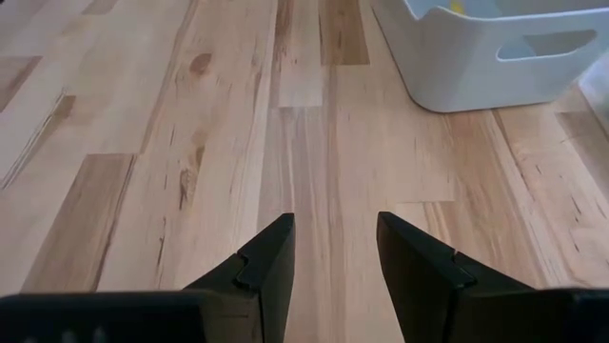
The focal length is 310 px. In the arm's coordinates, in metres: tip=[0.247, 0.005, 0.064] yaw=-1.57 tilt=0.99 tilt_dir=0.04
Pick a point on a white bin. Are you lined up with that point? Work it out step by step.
White bin: pixel (470, 70)
Going straight down, the gripper lands at: (337, 284)
Offset right in the image ≈ 0.092 m
Offset up in the image ≈ 0.121 m
Image right, in the arm's axes = (cos(yaw), sin(yaw)) = (cos(-1.57), sin(-1.57)) = (0.001, -1.000)
Image up, in the arm's axes = (-sin(yaw), cos(yaw)) = (1.000, 0.001)
Move = offset right * image right + offset up * image up = 0.092 * (0.001, -1.000) + 0.121 * (1.000, 0.001) = (0.121, -0.092) m
Target = tip + move = (0.247, 0.005) + (0.121, -0.092) = (0.368, -0.087) m
Distance to move = sqrt(0.121^2 + (-0.092)^2) = 0.152 m
Lined up (within 0.02 m)? 0.152 >= 0.02, so no
